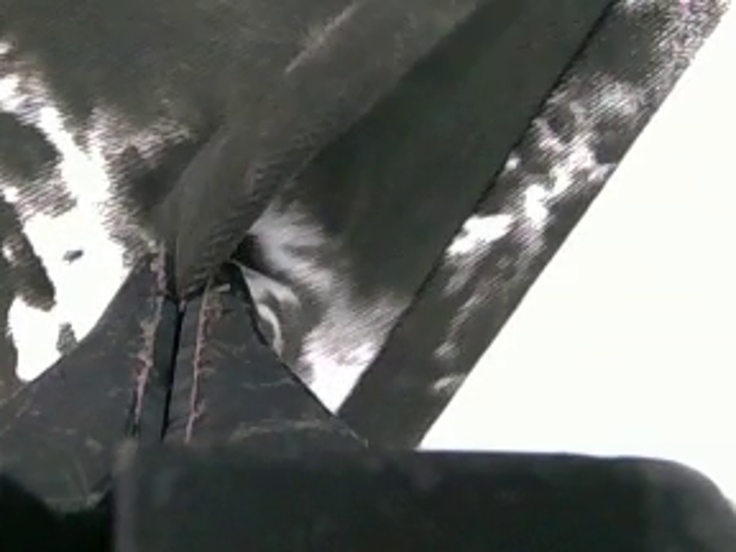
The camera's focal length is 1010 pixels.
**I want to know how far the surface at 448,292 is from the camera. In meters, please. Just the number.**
0.185

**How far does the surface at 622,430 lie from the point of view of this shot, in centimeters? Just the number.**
21.2

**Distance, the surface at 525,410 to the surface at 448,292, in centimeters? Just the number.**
3.7

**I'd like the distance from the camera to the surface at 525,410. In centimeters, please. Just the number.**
20.8

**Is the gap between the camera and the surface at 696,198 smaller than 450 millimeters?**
Yep.

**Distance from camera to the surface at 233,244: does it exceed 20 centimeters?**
Nope.

